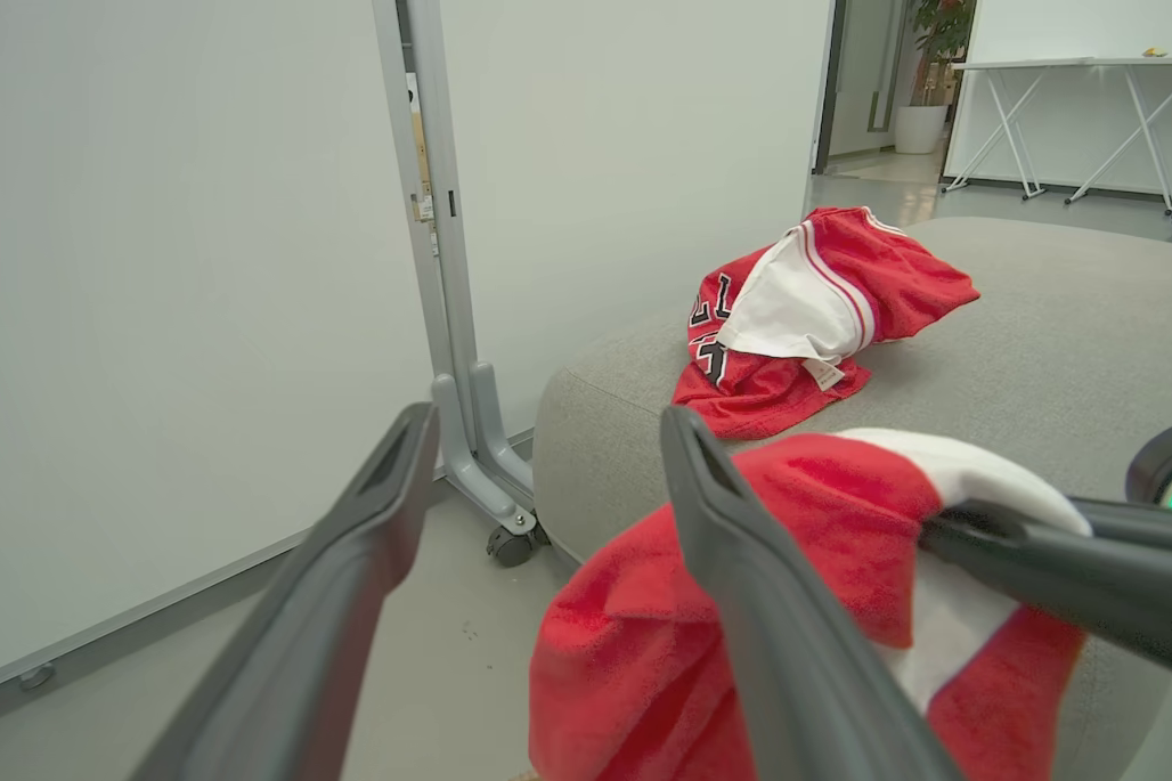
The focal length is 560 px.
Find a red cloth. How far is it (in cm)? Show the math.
Location: (753, 395)
Endpoints: (673, 399), (922, 249)
Size in the image = √((922 - 673)² + (399 - 249)²) = 291 px
Actual size ≈ 25.2 cm
Depth = focal length × actual size / size in the image = 560 × 25.2 / 291 = 48.5 cm
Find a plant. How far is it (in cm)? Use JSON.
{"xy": [950, 38], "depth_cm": 422.6}
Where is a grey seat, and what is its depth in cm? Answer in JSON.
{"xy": [1097, 351], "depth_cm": 51.5}
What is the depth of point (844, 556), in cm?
10.3
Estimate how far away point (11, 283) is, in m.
0.512
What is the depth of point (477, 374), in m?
0.876
